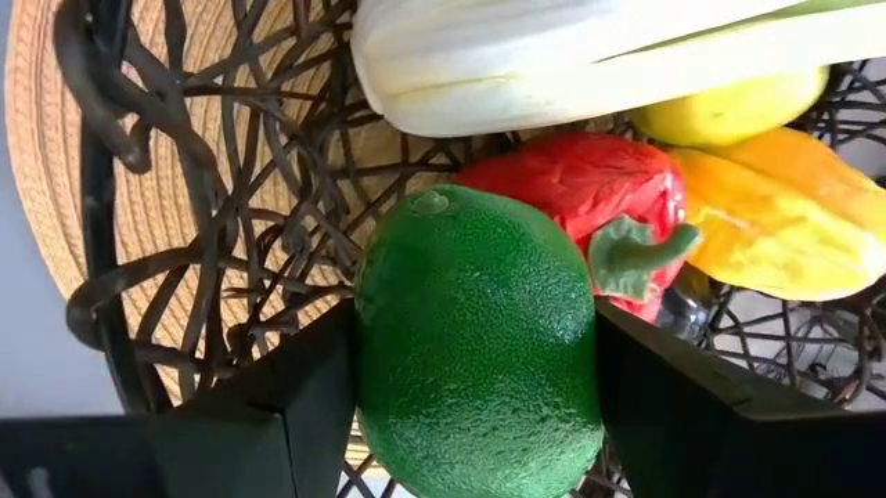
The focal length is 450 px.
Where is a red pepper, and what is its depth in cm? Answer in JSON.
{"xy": [601, 180], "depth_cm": 14.1}
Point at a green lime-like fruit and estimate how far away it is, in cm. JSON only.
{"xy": [478, 368], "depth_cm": 8.3}
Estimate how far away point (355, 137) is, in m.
0.183
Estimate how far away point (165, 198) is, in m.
0.164
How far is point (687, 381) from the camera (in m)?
0.070
